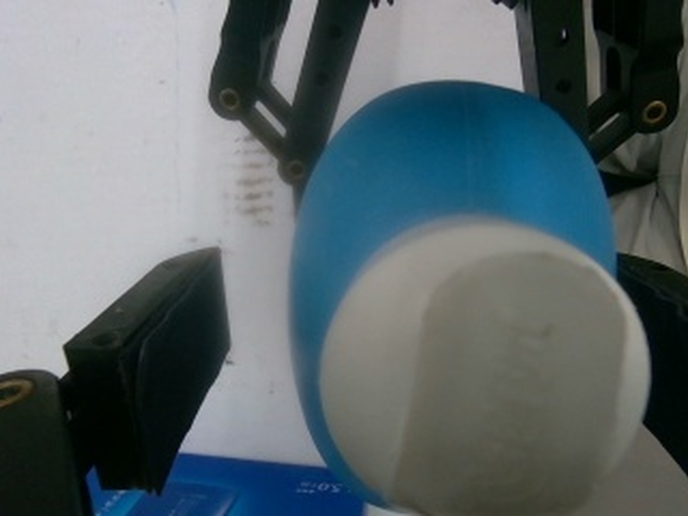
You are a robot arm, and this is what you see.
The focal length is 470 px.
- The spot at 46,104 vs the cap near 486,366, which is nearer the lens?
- the cap near 486,366
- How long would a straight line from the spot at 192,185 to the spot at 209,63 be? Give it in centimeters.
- 9.6cm
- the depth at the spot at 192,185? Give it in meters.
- 0.376m
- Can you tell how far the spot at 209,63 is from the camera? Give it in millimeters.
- 365mm
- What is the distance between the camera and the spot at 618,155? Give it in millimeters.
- 482mm
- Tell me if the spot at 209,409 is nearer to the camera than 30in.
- yes
